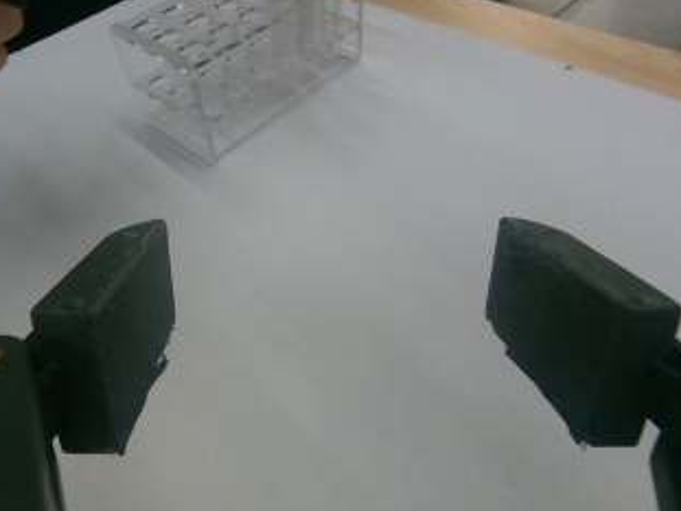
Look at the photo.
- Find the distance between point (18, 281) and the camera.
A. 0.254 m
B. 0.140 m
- A
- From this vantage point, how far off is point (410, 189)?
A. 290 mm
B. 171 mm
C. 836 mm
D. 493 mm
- A
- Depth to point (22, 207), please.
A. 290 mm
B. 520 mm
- A
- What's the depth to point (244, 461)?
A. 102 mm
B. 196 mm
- B
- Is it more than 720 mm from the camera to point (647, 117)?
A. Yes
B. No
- B
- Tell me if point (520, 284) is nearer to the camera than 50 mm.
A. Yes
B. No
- B
